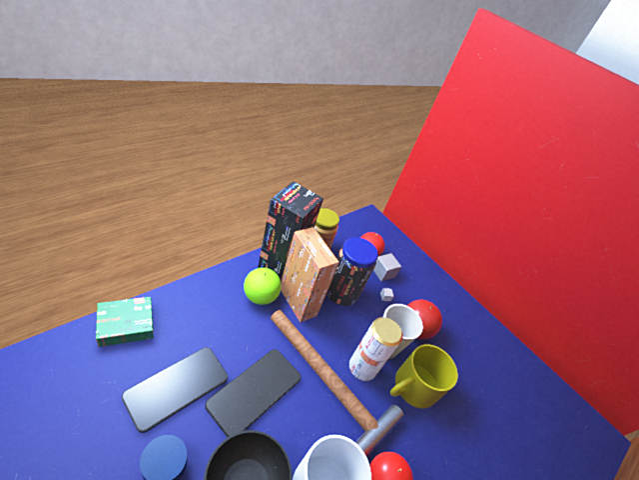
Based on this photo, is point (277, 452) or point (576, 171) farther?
point (576, 171)

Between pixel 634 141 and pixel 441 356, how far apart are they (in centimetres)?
49.8

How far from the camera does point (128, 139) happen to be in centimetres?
205.6

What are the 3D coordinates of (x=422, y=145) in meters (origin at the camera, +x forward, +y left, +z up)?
(0.992, -0.266, 0.243)

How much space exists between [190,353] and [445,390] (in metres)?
0.432

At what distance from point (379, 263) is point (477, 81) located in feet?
1.465

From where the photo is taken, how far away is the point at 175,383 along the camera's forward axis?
1.994 feet

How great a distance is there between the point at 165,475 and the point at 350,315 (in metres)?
0.418

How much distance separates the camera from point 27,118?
6.504ft

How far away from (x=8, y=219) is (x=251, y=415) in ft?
4.956

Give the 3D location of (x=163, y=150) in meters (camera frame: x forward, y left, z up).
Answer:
(2.061, 0.835, 0.478)

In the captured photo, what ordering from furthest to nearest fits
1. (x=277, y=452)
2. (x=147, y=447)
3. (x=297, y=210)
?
(x=297, y=210), (x=277, y=452), (x=147, y=447)

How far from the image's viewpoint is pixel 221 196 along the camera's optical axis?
1.919 m

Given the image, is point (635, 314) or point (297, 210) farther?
point (635, 314)

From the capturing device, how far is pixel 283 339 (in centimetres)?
71.4

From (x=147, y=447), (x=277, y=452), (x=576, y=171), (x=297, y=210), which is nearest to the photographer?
(x=147, y=447)

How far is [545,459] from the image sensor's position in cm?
67.3

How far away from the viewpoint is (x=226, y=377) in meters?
0.633

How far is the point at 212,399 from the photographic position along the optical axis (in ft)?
1.983

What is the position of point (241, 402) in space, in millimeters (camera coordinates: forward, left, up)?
(611, 124, -257)

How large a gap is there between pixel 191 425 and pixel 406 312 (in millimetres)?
408

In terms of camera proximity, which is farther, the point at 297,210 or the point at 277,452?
the point at 297,210

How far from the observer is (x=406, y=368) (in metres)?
0.671
